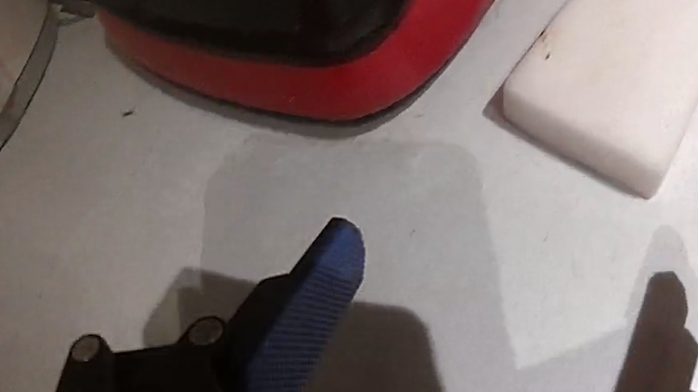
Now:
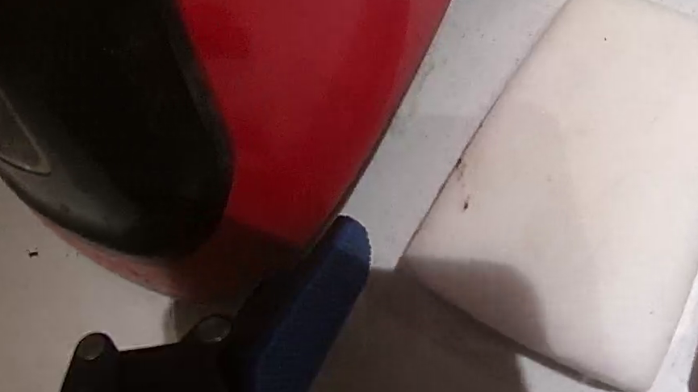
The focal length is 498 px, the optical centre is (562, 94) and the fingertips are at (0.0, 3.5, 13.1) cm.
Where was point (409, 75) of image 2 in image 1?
out of view
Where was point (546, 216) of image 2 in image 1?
[596, 69]
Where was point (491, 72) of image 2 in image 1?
out of view
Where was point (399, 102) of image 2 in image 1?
[485, 11]
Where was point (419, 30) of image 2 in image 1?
out of view
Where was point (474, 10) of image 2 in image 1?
out of view
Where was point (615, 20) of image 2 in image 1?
out of view
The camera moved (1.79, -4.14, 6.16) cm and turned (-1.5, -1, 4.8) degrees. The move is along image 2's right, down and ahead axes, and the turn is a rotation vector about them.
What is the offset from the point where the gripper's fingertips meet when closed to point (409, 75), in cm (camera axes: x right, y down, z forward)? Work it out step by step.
Same point in image 1: out of view, so can't triangulate
Depth by eye ≈ 13.9 cm
Right of the camera = (x − centre x) × depth / focal length = (409 − 562) × 13.9 / 498 = -4.3 cm
Down from the camera = (y − centre y) × depth / focal length = (75 − 94) × 13.9 / 498 = -0.5 cm
Offset = (right, down, depth) − fingertips = (-4.3, -0.5, 13.9) − (0.0, 3.5, 13.1) = (-4.3, -4.0, 0.8) cm
Between the fingers? no
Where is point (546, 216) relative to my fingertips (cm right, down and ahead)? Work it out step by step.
Same point in image 1: (596, 69)
Lens distortion: small
Corrected for the turn = (596, 69) rotated by (1.5, 1, -4.8) degrees = (602, 53)
Shift in y = 53 − 216 = -163 px
Pixels from centre = 53 − 94 = -41 px
Depth = (focal length × move down − pixels from centre × move ahead) / shift = (498 × (-4.14) − (-41) × 6.16) / (-163) = (-2061.72 − (-252.56)) / (-163) = -1809.16 / (-163) = 11.1 cm
Right of the camera = (x − centre x) × depth / focal length = (546 − 562) × 11.1 / 498 = -0.4 cm
Down from the camera = (y − centre y) × depth / focal length = (216 − 94) × 11.1 / 498 = 2.7 cm
Offset = (right, down, depth) − fingertips = (-0.4, 2.7, 11.1) − (0.0, 3.5, 13.1) = (-0.4, -0.8, -2.0) cm
Between the fingers? maybe
